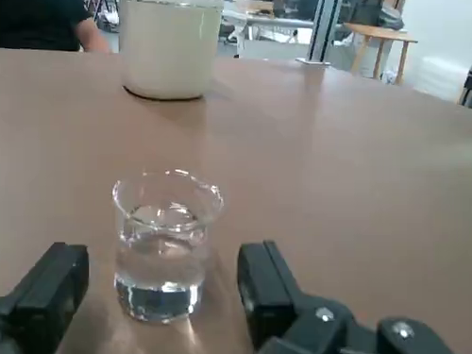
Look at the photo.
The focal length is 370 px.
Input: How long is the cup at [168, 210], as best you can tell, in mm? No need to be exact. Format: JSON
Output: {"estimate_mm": 71}
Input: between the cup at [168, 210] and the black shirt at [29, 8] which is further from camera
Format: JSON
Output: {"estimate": "black shirt"}
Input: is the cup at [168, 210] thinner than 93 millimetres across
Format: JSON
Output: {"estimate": true}
